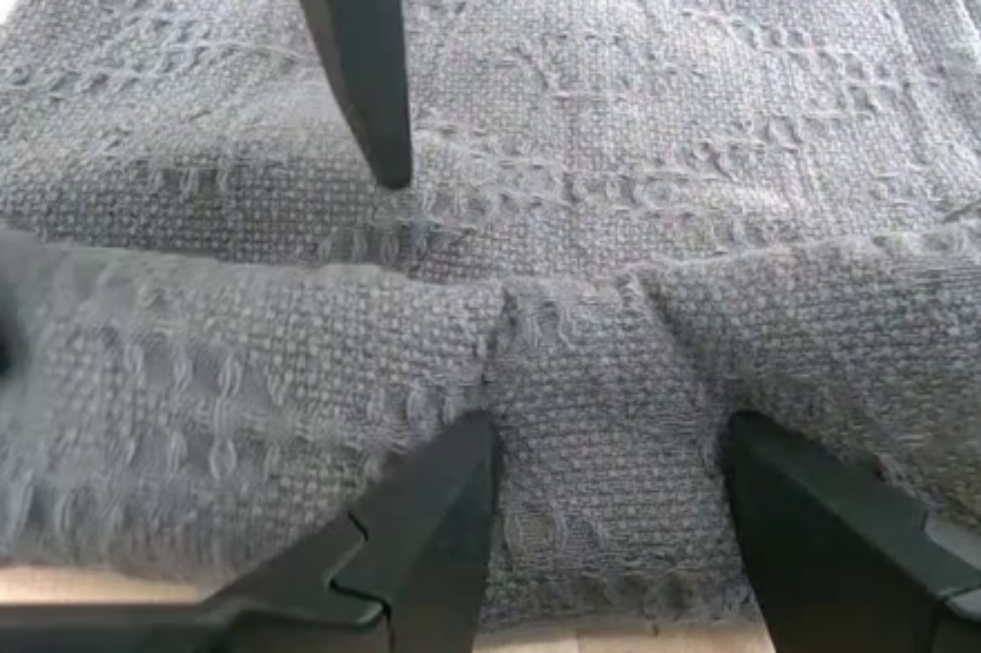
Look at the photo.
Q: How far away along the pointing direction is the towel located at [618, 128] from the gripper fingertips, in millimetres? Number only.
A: 59
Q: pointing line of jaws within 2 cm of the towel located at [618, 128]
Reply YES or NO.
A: NO
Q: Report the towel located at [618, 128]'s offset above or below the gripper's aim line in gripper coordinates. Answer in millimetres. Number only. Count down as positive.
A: -42
